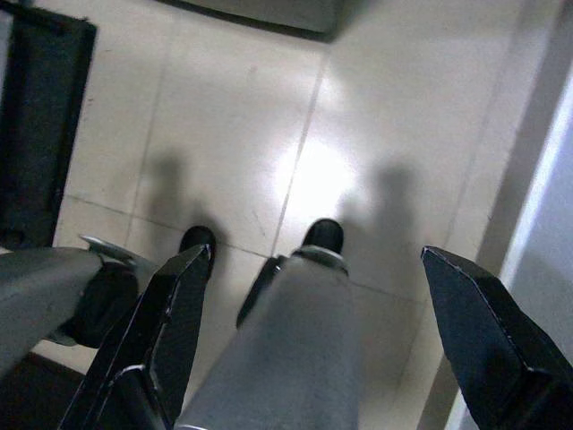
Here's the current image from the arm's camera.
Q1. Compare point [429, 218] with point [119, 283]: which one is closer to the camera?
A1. point [119, 283]

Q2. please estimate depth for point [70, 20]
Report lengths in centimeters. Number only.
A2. 68.1

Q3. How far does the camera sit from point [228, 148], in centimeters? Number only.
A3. 66.3

